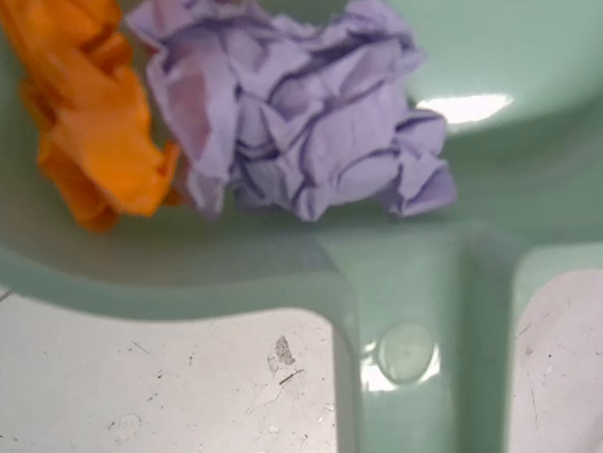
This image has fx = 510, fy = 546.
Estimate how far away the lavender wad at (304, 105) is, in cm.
9.3
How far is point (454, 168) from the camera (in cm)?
10.2
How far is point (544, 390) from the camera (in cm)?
39.3
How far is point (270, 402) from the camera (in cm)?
33.5
